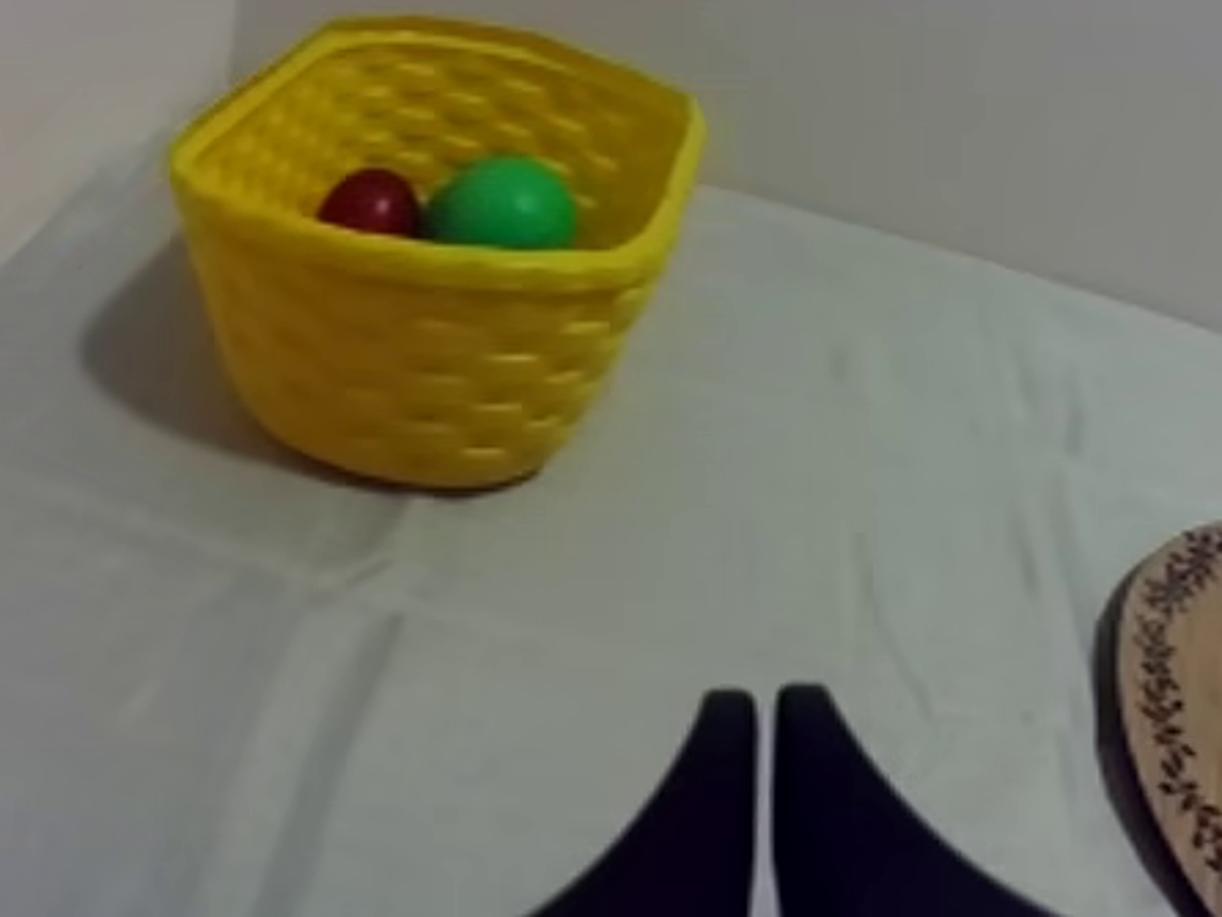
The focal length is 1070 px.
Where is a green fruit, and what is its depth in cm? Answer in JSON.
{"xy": [501, 207], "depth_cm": 44.6}
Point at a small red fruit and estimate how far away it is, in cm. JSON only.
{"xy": [366, 199], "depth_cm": 43.4}
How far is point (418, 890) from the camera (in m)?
0.265
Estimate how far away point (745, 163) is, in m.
0.663
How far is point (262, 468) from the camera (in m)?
0.383
